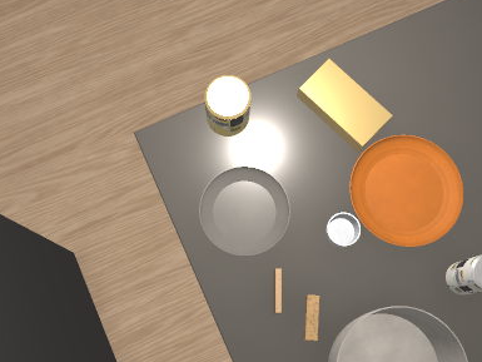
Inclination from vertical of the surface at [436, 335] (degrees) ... 3
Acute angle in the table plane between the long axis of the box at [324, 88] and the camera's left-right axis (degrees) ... 44
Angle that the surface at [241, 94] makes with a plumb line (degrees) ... 89
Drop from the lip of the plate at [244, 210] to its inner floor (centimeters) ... 1.8
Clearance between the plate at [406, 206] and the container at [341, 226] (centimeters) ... 0.7
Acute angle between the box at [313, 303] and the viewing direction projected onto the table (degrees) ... 1
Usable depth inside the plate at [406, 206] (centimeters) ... 1.9
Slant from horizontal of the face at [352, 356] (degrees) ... 0
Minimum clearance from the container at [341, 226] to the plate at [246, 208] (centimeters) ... 6.2
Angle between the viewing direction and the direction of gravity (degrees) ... 12
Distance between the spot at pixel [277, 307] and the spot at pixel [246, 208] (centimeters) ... 17.7
